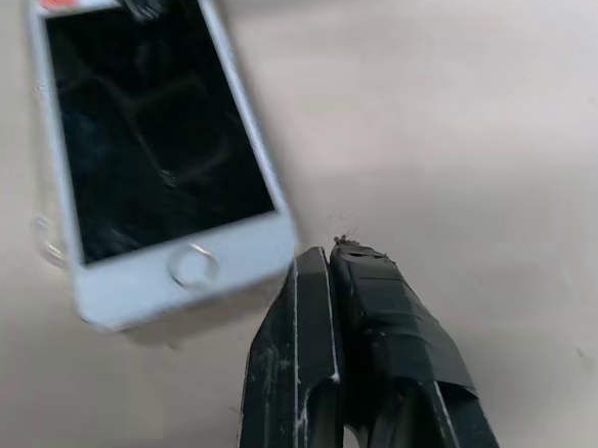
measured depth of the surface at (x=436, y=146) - 13.7 cm
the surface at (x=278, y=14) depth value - 14.3 cm
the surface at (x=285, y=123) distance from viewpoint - 13.1 cm
